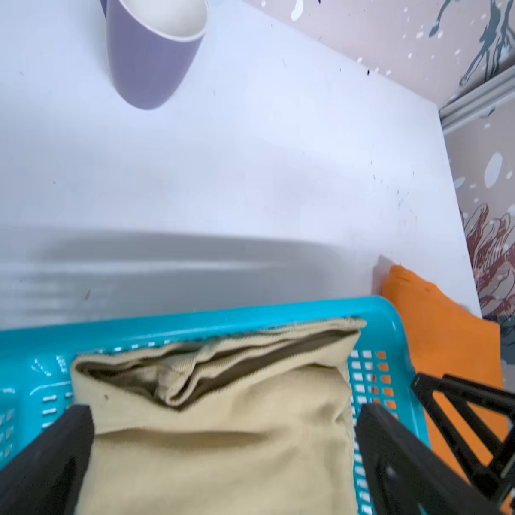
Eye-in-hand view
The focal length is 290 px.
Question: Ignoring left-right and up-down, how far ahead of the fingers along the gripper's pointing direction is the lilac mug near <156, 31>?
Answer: 8.4 inches

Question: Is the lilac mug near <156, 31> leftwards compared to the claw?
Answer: yes

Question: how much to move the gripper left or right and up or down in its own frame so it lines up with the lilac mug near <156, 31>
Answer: left: 2.2 inches, up: 5.2 inches

